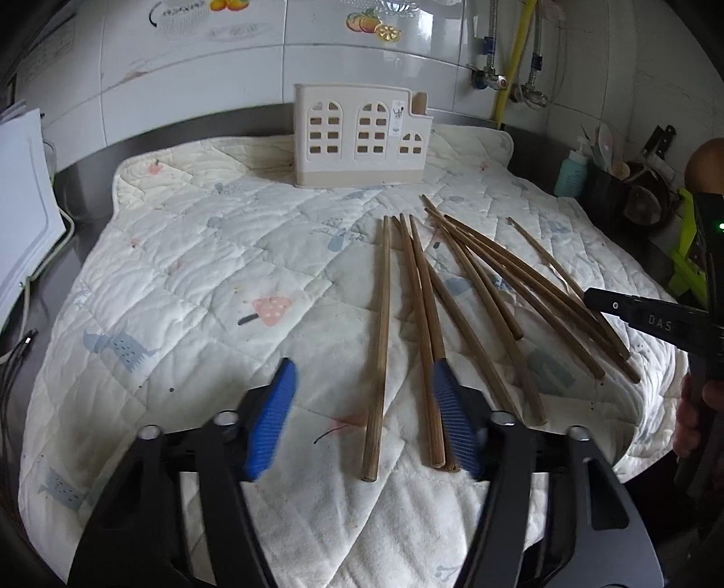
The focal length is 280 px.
What's the depth of the cream house-shaped utensil holder @ <360, 136> in this frame?
Answer:
Depth: 31.7 centimeters.
Range to the quilted white mat @ <204, 253>?
Answer:
Roughly 22.2 centimeters.
Out of point <422, 276> and point <343, 235>, which one is the farther away?
Answer:
Point <343, 235>, by depth.
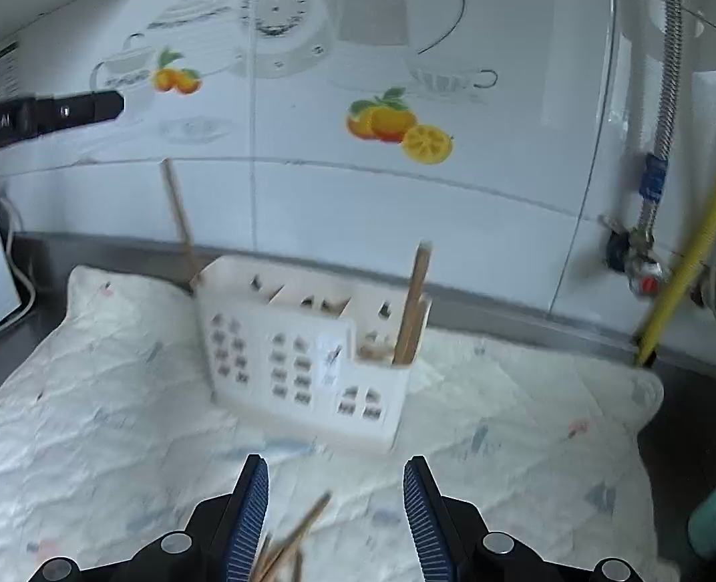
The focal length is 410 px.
What's the depth of the quilted mat @ <67, 444> in this frame?
Answer:
Depth: 31.7 centimeters.
Range to point <542, 110>?
Answer:
Roughly 31.8 centimeters.
Out of point <393, 538> and point <449, 128>, which one is the farther away?
Answer:
Point <449, 128>, by depth.
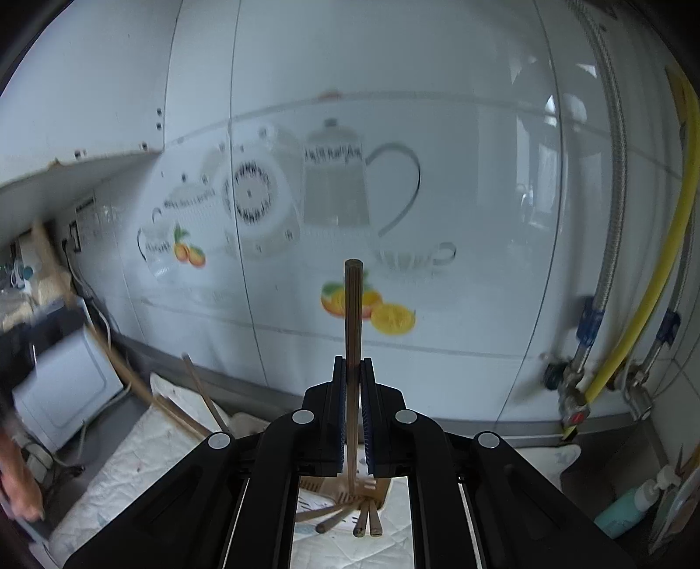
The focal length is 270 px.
What's the depth of point <332, 185> in this frame?
Answer:
Depth: 23.2 centimeters.
Range to point <266, 264>?
Answer:
Roughly 28.7 centimeters.
Out of point <262, 323> and point <396, 76>, which one is the farther away?
Answer:
Point <262, 323>, by depth.
